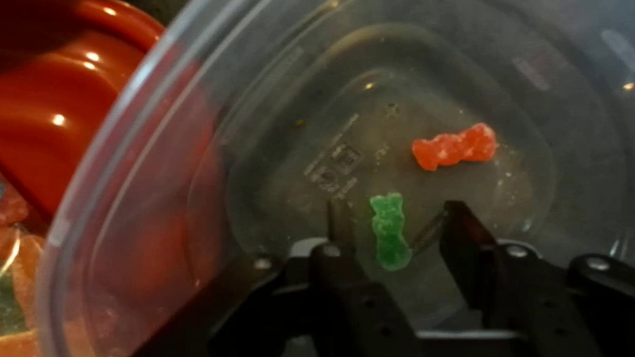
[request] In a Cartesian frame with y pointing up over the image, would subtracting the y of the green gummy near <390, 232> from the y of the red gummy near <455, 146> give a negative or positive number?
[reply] positive
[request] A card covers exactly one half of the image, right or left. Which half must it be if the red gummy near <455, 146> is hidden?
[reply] right
